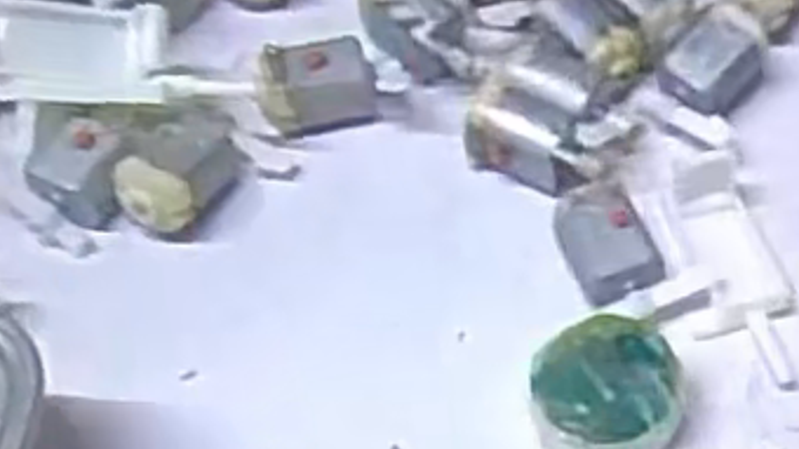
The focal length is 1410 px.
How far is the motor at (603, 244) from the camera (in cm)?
32.4
